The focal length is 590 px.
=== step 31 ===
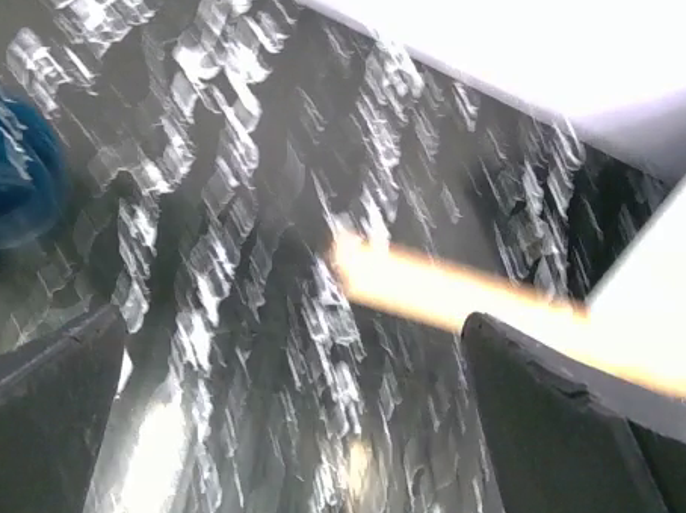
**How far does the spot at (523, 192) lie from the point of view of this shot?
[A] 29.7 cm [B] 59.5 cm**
[B]

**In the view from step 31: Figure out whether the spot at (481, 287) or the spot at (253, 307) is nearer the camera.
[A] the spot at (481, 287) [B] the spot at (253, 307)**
[A]

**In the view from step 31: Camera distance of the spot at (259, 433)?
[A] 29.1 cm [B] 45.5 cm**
[B]

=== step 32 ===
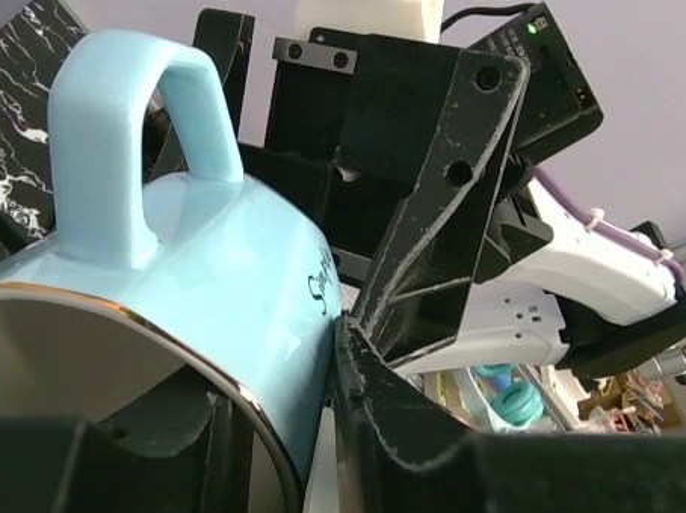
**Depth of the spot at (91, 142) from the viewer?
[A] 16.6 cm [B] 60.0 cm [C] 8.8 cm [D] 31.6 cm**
[C]

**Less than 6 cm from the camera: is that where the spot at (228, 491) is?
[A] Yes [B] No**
[B]

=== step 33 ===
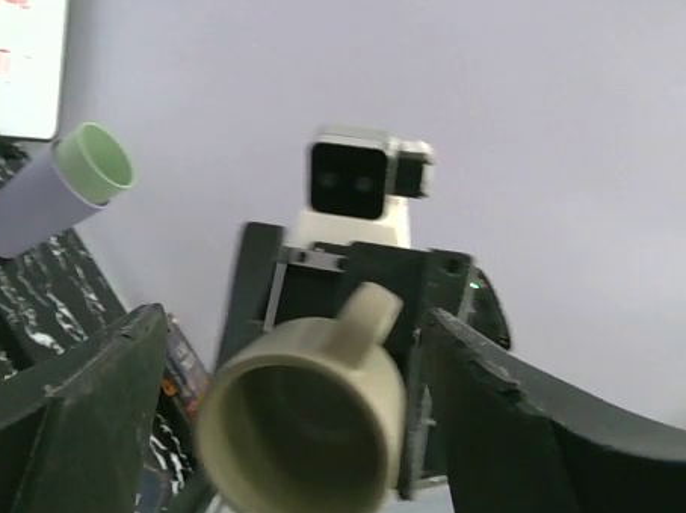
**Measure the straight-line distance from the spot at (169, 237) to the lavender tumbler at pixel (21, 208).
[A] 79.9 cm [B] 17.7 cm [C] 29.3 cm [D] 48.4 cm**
[C]

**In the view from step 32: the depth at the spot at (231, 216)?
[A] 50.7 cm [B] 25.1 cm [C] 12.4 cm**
[C]

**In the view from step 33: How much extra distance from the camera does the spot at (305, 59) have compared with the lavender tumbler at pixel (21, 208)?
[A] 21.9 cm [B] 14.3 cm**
[A]

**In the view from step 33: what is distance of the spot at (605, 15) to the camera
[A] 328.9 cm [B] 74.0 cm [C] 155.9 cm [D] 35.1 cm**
[B]

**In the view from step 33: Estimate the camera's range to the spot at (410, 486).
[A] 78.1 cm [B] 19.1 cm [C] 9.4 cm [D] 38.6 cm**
[B]

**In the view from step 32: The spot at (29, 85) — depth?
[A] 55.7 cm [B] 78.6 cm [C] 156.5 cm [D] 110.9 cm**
[A]

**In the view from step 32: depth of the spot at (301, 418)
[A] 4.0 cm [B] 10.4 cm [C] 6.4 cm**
[B]

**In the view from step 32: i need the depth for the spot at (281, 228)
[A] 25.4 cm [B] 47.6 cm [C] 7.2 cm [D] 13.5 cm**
[D]

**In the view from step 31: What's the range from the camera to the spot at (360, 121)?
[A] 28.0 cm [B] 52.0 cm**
[B]

